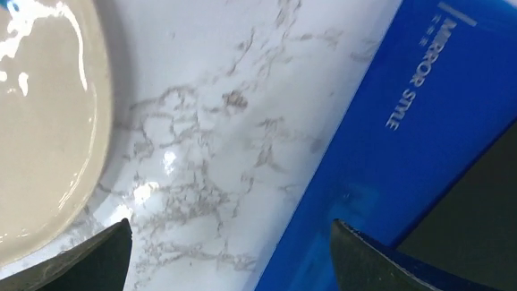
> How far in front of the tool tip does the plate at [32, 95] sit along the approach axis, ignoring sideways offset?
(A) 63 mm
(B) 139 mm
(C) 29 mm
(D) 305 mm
A
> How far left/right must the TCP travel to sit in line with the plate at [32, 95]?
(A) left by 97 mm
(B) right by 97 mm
A
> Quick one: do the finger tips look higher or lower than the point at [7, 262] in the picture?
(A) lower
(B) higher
B
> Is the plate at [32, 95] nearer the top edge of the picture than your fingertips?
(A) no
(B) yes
B
